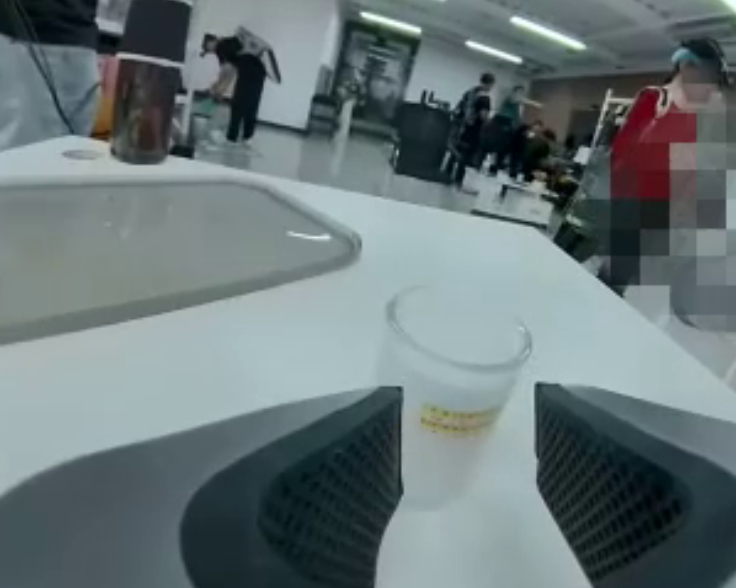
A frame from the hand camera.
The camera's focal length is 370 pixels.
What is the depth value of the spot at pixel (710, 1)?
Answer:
1.832 meters.
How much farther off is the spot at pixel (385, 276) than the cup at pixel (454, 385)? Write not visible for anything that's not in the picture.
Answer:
That's about 0.227 meters.
